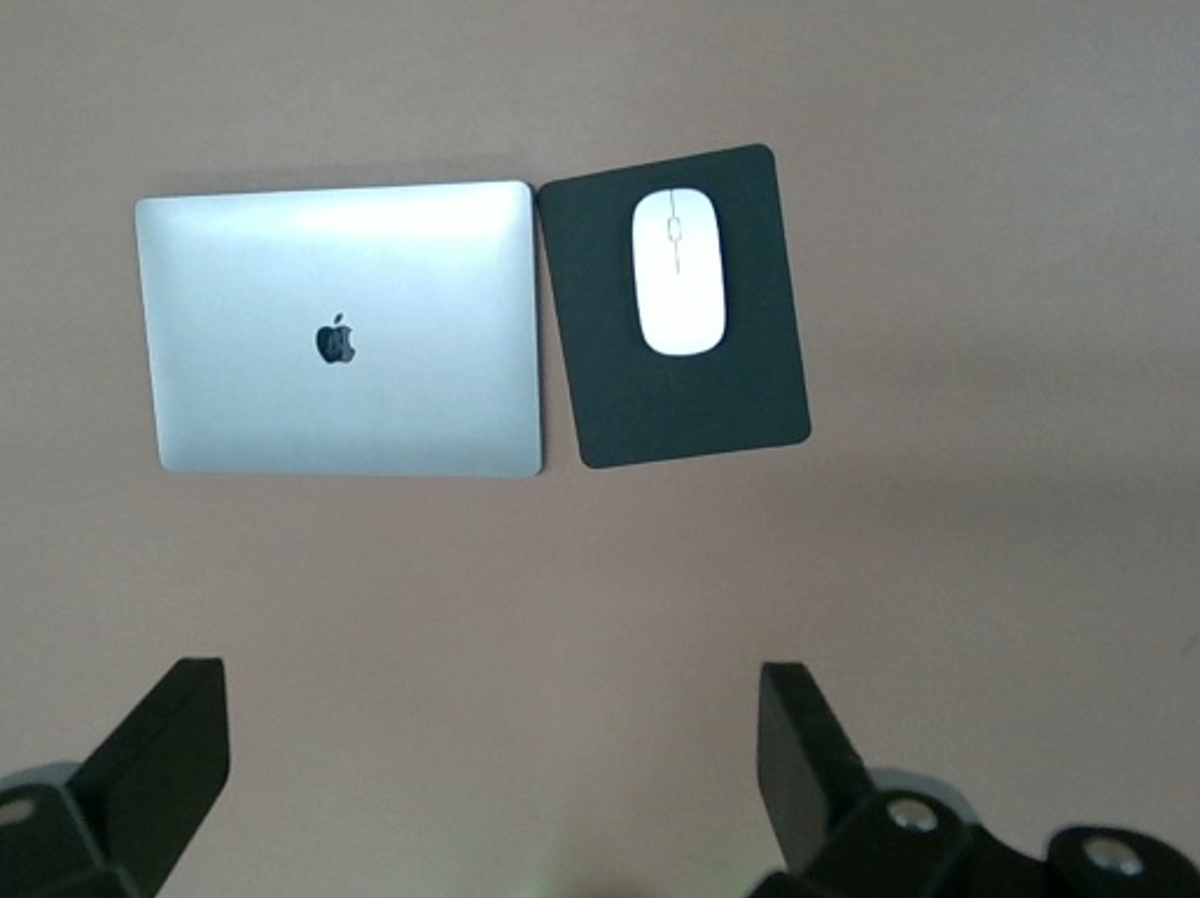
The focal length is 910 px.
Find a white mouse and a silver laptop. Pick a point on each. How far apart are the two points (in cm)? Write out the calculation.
White mouse: pixel (678, 264), depth ≈ 61.0 cm
Silver laptop: pixel (342, 332), depth ≈ 66.4 cm
Offset across the image ≈ 24.3 cm
Depth offset = 66.4 − 61.0 = 5.4 cm
Distance = √(offset across the image² + depth offset²) = √(24.3² + 5.4²) = 24.9 cm
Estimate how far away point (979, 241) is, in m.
0.597
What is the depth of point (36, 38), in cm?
67.6
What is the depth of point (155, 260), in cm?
68.2
